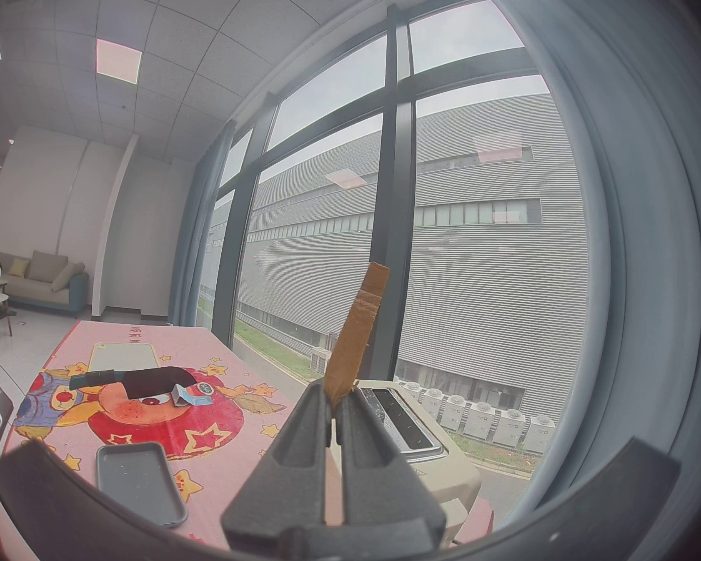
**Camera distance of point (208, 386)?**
around 44.6 centimetres

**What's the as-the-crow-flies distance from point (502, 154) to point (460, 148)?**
around 13.5 centimetres

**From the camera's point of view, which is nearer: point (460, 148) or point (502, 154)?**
point (502, 154)

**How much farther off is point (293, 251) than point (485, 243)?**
around 61.4 centimetres

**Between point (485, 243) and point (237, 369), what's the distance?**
around 78.4 centimetres

